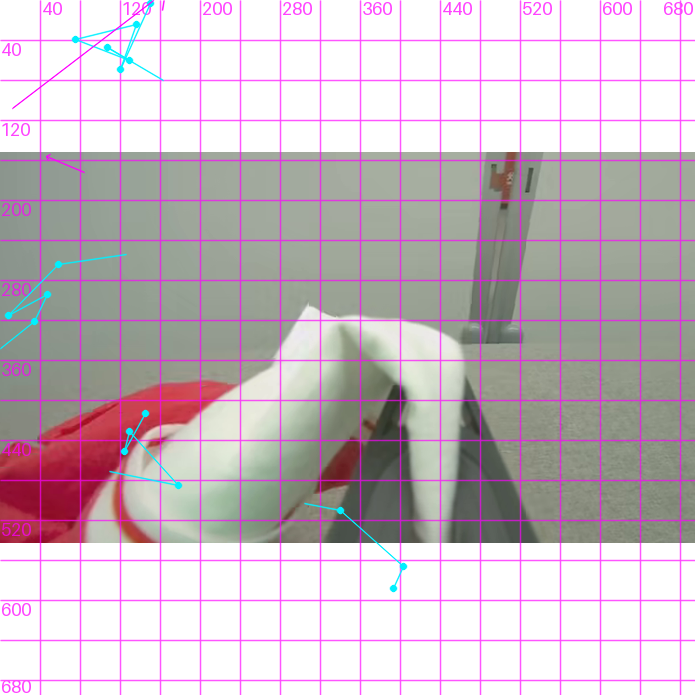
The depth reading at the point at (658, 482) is 22.8 cm.
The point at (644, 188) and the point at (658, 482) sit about 53.6 cm from each other.
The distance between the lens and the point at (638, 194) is 56.9 cm.
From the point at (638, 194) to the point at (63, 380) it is 75.9 cm.
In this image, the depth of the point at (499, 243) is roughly 63.2 cm.
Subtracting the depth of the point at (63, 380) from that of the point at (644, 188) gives 15.9 cm.
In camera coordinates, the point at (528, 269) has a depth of 64.4 cm.
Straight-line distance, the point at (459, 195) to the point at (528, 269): 16.8 cm.
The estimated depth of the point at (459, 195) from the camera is 60.1 cm.
